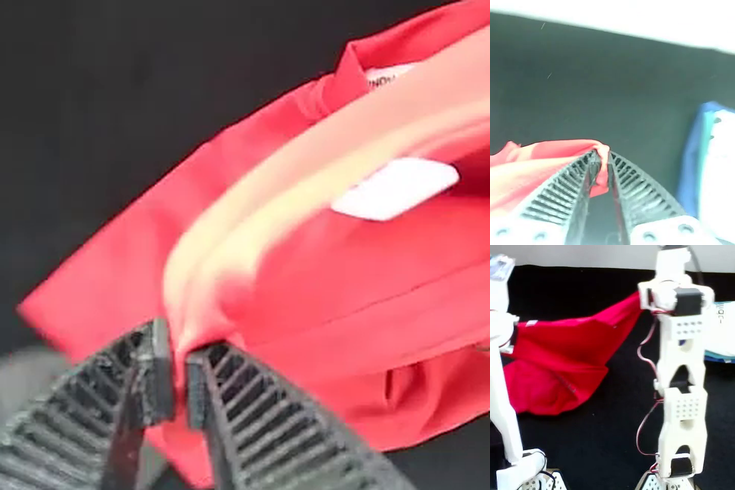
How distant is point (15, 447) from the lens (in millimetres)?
94

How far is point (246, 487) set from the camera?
90 mm

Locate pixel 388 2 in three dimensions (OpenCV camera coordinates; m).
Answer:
(0.070, -0.119, 0.330)

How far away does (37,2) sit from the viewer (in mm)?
374

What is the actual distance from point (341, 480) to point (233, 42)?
11.68 inches

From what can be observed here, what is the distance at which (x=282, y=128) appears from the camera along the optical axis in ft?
1.08

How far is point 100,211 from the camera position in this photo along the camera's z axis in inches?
14.12

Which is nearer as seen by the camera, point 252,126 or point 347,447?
point 347,447

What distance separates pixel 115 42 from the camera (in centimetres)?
36.8

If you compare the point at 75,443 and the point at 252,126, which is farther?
the point at 252,126

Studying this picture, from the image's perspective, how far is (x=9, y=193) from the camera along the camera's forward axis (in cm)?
37.5

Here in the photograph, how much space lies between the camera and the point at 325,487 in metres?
0.09

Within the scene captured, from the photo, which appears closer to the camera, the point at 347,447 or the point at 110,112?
the point at 347,447

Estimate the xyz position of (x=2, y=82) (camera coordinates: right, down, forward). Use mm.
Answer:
(-136, -91, 380)

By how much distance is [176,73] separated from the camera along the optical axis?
35.9cm

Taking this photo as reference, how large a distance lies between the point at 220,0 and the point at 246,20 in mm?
18

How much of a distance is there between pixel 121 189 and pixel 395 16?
164mm

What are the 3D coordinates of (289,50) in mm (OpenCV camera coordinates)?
(23, -99, 343)

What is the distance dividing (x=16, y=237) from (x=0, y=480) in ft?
0.98

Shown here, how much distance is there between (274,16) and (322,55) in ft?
0.11

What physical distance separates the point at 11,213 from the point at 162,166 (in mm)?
91
